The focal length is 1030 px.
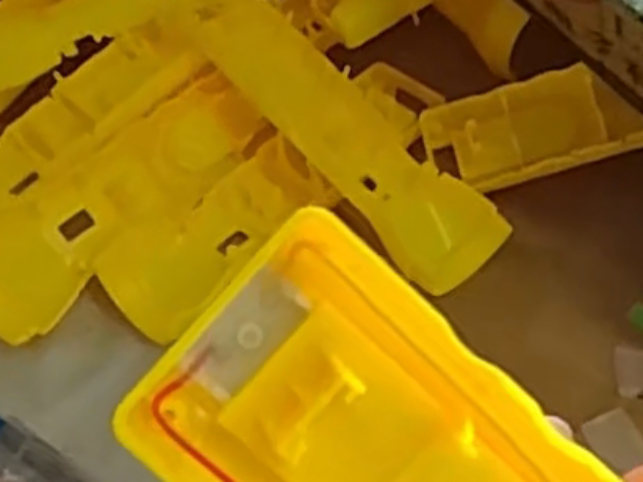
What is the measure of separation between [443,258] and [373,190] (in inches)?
1.55

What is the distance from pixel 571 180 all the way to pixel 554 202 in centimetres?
1.1

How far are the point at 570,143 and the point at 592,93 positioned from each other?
2.4cm

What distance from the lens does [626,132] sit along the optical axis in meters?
0.414

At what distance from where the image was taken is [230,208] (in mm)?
437

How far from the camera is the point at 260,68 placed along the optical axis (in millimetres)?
432

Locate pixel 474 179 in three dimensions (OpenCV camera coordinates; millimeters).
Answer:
(64, -26, 426)

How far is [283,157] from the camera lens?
17.43 inches

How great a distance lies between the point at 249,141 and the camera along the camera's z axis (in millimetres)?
451

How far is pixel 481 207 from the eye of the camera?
41.1 centimetres

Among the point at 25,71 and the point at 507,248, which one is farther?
the point at 25,71

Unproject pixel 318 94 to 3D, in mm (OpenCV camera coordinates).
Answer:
(-1, -61, 429)

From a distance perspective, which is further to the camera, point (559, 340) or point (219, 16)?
point (219, 16)

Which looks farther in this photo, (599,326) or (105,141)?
(105,141)

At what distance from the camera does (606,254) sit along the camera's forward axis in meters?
0.407

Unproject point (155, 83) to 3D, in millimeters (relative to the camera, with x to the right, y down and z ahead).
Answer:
(-71, -67, 445)

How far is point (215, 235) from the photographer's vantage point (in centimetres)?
43.4

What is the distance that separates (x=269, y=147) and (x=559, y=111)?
0.123 m

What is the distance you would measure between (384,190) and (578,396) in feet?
0.362

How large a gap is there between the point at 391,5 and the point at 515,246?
12.4cm

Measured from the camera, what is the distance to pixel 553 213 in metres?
0.417
